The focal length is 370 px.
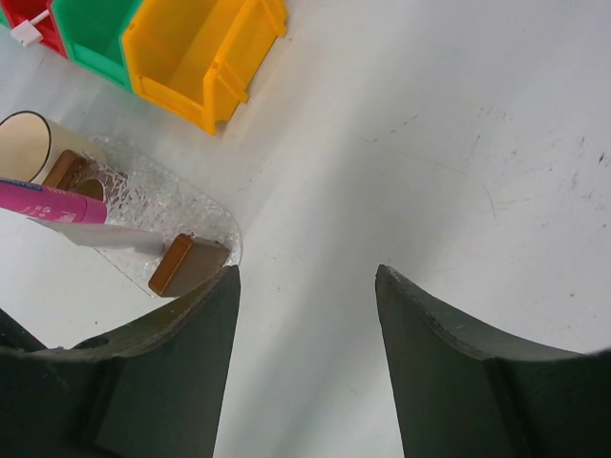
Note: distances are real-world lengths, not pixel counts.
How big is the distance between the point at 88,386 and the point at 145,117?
0.48m

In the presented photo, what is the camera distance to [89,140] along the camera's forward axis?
0.45 meters

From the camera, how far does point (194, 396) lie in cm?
9.2

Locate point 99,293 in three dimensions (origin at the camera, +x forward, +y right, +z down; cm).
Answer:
(44.6, -25.3, 7.5)

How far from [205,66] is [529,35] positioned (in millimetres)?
355

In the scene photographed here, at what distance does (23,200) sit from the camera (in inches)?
10.79

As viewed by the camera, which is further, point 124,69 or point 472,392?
point 124,69

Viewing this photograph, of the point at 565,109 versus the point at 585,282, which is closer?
the point at 585,282

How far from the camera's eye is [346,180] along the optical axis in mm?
391

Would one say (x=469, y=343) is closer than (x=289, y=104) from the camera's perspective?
Yes

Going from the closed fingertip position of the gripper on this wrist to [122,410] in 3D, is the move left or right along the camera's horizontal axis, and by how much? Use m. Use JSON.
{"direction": "left", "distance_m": 0.029}

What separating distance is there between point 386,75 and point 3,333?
567 mm

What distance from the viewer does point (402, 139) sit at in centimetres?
38.3

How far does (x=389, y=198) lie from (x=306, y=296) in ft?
0.42

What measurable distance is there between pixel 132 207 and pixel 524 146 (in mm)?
433

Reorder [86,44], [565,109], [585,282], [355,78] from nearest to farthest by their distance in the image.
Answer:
1. [585,282]
2. [565,109]
3. [355,78]
4. [86,44]

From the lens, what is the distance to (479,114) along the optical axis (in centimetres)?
36.7

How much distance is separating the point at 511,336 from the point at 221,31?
483 mm

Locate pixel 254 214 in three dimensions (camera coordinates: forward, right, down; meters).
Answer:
(0.411, -0.061, -0.019)

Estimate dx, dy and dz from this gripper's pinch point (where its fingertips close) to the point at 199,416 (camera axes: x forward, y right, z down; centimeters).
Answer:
(-5.4, -2.7, 3.1)

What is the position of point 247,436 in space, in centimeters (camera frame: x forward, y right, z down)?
(37.7, -6.3, 20.9)

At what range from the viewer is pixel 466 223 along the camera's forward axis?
1.166 ft

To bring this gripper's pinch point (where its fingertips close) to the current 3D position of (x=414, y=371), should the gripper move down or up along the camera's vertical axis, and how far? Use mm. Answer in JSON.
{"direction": "down", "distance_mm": 19}

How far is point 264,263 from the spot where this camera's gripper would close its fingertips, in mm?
255

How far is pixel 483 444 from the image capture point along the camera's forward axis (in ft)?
0.21

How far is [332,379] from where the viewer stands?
0.36 meters

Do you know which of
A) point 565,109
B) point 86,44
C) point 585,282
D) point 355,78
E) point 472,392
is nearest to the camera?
point 472,392
